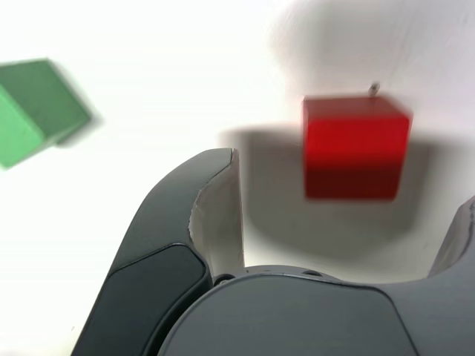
When the wrist drifts right in the image from above the red cube seen at 355,136, is it going toward or away from the green cube seen at 41,111?
Away from
Which way, right or left, should the view swing so the shot moves off the green cube seen at 41,111 and onto the red cube seen at 355,136?
Right
